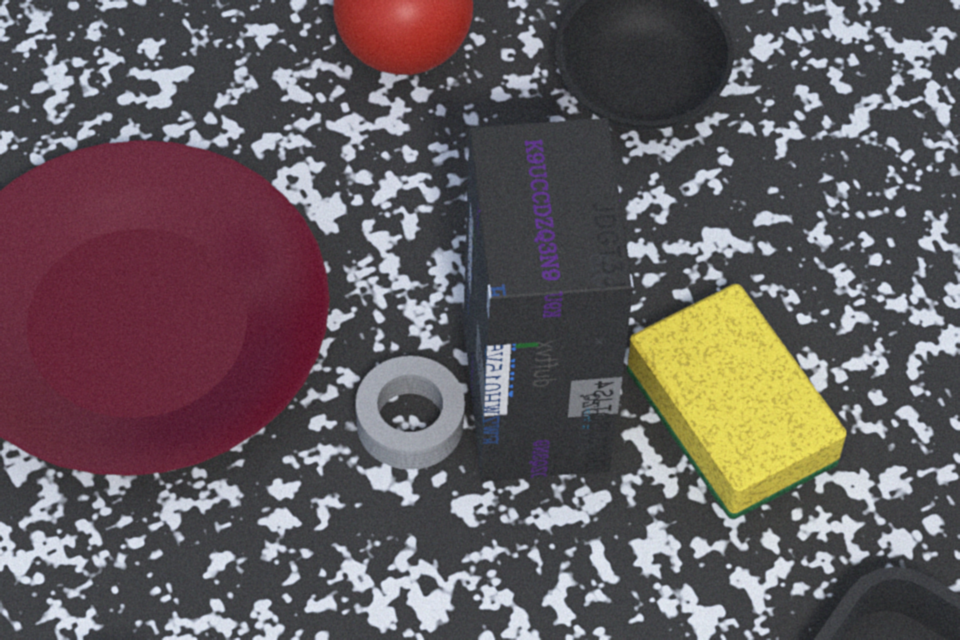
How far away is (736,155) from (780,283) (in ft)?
0.261

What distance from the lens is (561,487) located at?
1.413 m

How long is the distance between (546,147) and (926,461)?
26.6 centimetres

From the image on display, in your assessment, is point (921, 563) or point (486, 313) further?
point (921, 563)

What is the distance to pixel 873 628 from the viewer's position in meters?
1.375

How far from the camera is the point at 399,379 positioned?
1.423 meters

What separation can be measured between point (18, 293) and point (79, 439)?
9.3cm

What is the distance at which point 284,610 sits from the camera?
1.376 metres

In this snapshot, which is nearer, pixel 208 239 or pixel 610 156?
pixel 610 156

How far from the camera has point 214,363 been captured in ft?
4.721

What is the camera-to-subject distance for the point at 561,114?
1524 mm

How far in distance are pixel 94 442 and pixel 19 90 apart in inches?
8.74

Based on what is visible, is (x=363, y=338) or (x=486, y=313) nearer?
(x=486, y=313)

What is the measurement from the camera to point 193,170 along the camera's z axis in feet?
4.855

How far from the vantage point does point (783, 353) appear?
141.5 centimetres

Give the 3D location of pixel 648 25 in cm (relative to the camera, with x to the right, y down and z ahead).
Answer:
(8.9, -15.6, 154.5)

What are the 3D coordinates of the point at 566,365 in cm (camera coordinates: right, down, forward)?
(3.9, 2.1, 132.2)
